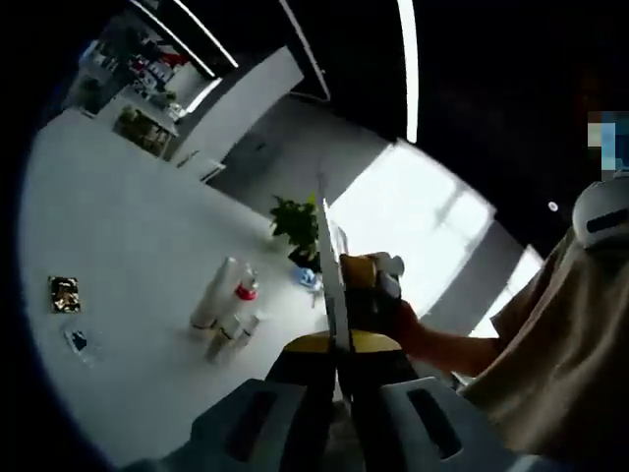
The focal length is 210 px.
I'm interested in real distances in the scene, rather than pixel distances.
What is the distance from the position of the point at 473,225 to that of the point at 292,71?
324.1 centimetres

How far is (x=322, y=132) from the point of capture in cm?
282.8

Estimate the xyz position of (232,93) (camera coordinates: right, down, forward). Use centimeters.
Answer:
(-126.7, -183.0, 186.0)

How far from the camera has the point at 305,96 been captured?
3.011m

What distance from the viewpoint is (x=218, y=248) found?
63.2 centimetres

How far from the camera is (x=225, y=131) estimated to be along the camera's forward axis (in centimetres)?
222.0

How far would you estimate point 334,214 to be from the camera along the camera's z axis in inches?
102.57

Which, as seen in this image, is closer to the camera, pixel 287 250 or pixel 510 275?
pixel 287 250

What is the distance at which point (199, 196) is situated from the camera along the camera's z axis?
843 millimetres

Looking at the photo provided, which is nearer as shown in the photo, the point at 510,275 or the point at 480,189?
the point at 510,275

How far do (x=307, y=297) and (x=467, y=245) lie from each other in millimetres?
2231

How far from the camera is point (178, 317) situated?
0.281 m

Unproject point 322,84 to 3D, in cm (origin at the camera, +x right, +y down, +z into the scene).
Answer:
(-17.1, -228.0, 237.8)

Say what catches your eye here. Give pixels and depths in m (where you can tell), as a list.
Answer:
- bottles (228, 307): 0.307 m
- flat sachet (329, 258)
- white table (118, 246)

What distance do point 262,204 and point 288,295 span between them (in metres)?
2.286

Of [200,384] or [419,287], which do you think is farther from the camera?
[419,287]

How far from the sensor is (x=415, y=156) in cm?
255.9

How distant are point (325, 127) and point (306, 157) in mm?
616
